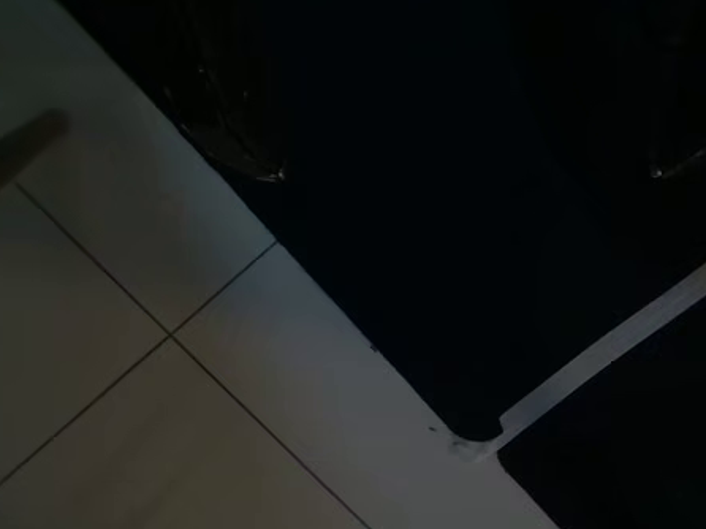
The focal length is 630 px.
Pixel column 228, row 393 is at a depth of 79.9 centimeters.
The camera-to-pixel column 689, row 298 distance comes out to 69.5 centimeters.
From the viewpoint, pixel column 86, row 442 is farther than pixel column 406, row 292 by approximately 11.8 centimeters.
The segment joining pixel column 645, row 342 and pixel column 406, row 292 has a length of 28.9 centimeters.
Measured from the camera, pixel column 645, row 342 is 71.6 centimeters away.
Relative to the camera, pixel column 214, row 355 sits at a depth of 78.5 centimeters.
